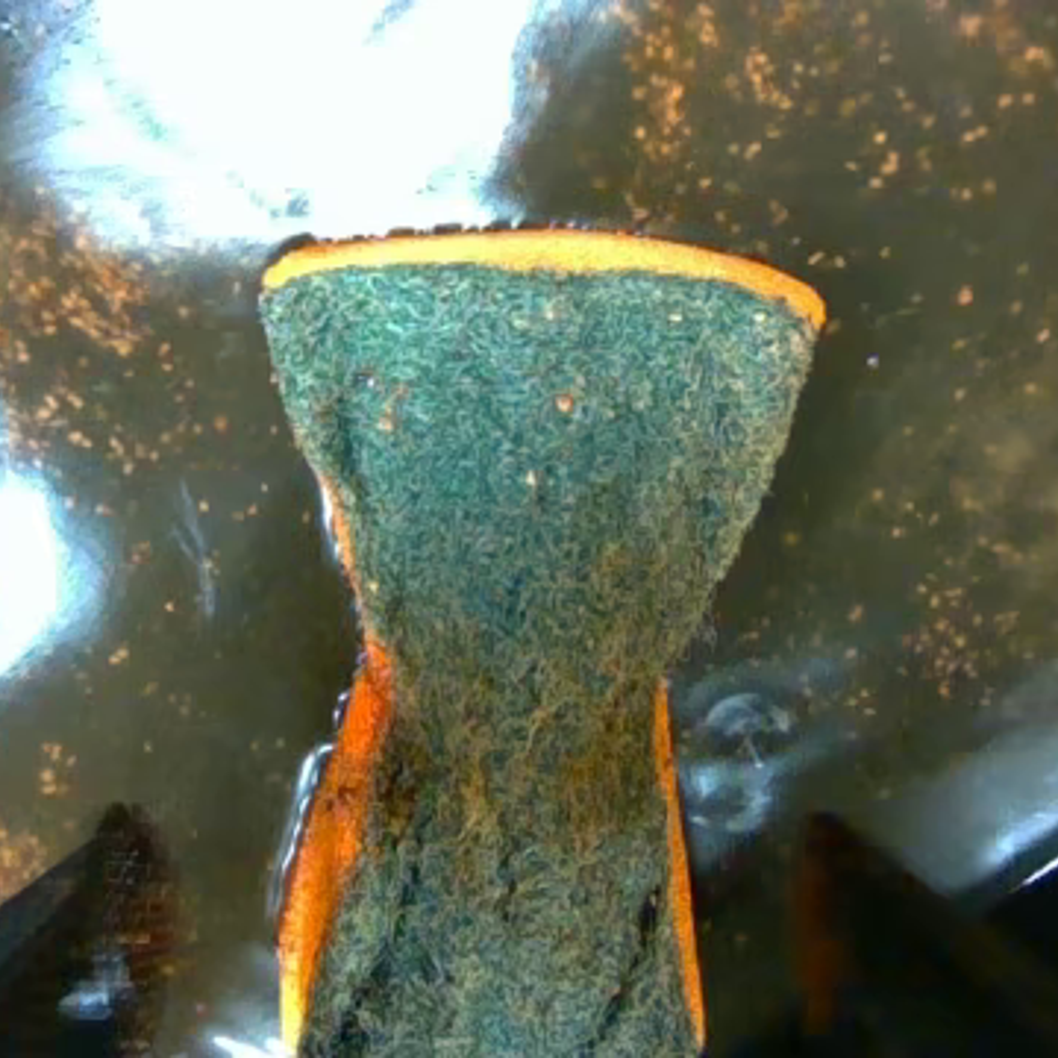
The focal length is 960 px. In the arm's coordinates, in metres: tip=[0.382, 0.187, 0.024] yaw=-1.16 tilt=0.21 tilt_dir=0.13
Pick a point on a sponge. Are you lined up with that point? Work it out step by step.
Sponge: pixel (542, 380)
Going straight down, the gripper lands at: (472, 869)
Offset right in the picture ~ 0.007 m
Offset up in the picture ~ 0.048 m
Picture right, in the arm's axes = (cos(yaw), sin(yaw)) = (cos(-1.16), sin(-1.16)) = (0.399, -0.917)
Picture up, in the arm's axes = (-sin(yaw), cos(yaw)) = (0.917, 0.399)
Move = offset right * picture right + offset up * picture up = 0.007 * (0.399, -0.917) + 0.048 * (0.917, 0.399) = (0.047, 0.013) m
Goal = tip + move = (0.382, 0.187) + (0.047, 0.013) = (0.429, 0.200) m
Length of the move = sqrt(0.047**2 + 0.013**2) = 0.049 m
Lined up (within 0.02 m)? 0.049 >= 0.02, so no
